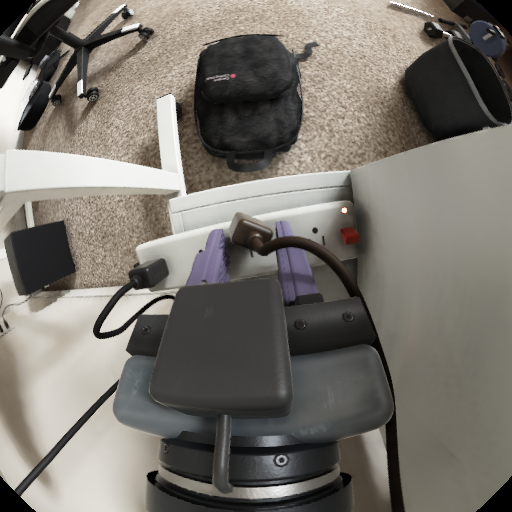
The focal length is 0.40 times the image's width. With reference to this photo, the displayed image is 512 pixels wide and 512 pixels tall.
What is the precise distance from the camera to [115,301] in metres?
0.120

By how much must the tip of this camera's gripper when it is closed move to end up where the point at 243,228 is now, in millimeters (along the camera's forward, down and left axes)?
(-29, -5, 4)

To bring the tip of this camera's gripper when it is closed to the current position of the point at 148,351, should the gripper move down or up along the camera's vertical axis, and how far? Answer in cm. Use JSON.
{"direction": "down", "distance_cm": 4.9}

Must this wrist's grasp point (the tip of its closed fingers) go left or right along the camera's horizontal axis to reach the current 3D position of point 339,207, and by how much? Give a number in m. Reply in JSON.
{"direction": "right", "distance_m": 0.073}

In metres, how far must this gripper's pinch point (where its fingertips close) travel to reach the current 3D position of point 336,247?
0.073

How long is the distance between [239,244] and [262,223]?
25mm

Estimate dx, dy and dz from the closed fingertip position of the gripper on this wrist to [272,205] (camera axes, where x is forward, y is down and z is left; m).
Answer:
(0.030, -0.035, -0.019)

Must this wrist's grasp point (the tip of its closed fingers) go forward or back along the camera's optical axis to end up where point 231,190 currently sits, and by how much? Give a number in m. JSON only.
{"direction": "forward", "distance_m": 0.029}

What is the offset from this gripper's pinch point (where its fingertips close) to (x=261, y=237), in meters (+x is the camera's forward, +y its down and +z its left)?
(-0.032, 0.001, -0.007)

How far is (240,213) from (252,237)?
0.032 metres

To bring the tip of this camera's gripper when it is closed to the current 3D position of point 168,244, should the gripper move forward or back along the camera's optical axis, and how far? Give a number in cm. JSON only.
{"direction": "forward", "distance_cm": 2.0}

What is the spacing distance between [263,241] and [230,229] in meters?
0.028

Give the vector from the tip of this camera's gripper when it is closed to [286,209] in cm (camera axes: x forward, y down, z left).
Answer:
(3.0, -3.1, -3.2)

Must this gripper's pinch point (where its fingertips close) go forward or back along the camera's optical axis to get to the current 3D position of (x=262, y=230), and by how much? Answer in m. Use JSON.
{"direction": "back", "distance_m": 0.026}

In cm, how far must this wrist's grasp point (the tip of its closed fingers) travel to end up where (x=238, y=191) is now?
5.8

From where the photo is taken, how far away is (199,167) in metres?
0.595

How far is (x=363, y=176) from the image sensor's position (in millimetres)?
145

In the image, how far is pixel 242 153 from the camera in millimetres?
492

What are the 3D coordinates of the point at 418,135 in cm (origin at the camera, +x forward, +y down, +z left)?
(48.4, -44.4, -59.9)

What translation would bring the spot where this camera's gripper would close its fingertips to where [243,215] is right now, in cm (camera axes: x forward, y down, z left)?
(-1.7, -1.6, 0.5)
